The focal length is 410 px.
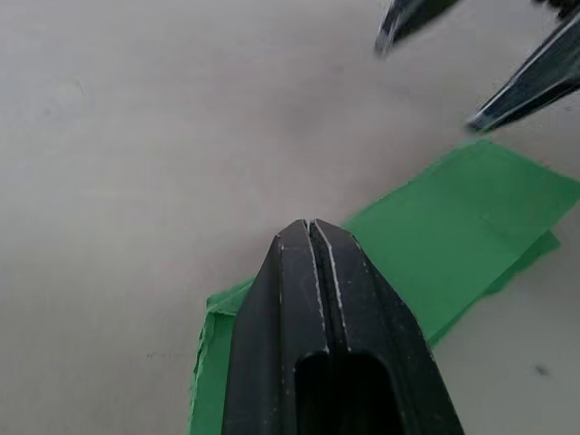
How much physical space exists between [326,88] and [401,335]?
103mm

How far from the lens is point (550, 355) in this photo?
0.10m

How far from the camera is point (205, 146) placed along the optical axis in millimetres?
119

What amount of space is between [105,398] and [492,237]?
0.338ft

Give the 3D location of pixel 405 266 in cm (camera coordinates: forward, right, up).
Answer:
(10.4, 2.9, -1.2)

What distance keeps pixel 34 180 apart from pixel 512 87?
0.12 metres

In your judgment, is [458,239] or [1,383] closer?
[1,383]

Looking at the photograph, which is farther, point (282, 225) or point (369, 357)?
point (282, 225)

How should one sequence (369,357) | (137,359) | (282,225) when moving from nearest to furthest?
1. (369,357)
2. (137,359)
3. (282,225)

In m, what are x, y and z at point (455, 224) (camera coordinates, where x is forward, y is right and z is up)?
(0.114, 0.046, -0.002)

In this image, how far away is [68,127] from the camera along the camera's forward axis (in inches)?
4.44

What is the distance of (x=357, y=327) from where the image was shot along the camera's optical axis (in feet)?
0.20

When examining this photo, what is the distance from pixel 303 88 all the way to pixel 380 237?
0.206 ft

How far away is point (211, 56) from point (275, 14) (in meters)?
0.04

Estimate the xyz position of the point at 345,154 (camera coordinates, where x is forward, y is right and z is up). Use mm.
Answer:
(127, 17, 20)

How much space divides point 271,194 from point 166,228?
3.0 cm

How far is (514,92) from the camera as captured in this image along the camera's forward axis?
0.289 feet

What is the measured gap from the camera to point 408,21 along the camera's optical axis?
0.10 metres

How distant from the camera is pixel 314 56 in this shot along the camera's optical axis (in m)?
0.15

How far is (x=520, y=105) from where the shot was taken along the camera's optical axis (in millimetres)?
87

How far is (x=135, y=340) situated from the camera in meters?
0.08

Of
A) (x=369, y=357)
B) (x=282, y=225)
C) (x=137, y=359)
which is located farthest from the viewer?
(x=282, y=225)

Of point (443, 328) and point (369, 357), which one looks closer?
point (369, 357)
